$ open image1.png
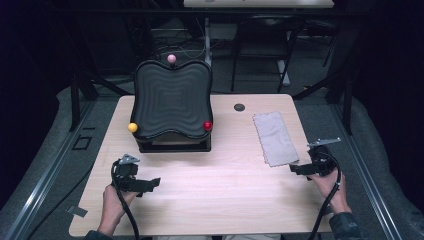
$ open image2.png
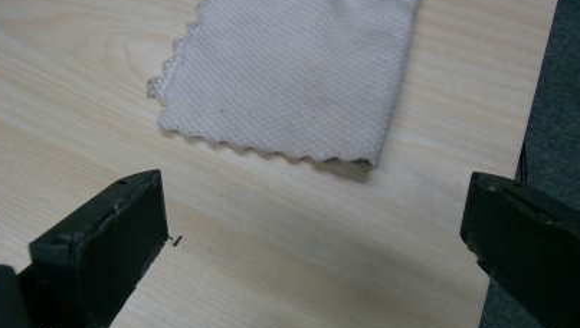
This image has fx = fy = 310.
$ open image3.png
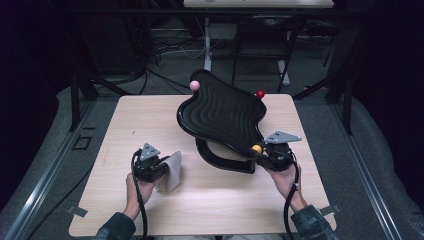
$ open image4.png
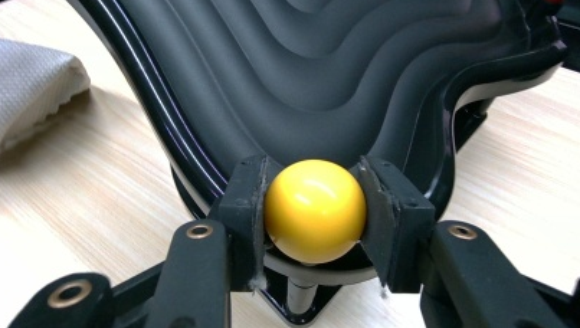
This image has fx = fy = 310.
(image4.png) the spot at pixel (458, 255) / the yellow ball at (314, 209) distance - 3.6 cm
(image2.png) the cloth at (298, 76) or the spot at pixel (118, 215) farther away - the cloth at (298, 76)
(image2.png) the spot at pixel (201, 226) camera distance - 14.5 cm
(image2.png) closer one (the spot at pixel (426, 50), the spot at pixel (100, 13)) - the spot at pixel (426, 50)
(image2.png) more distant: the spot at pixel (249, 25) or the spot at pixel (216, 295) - the spot at pixel (249, 25)
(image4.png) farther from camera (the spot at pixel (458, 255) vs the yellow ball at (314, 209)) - the yellow ball at (314, 209)
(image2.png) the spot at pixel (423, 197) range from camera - 14.2 cm
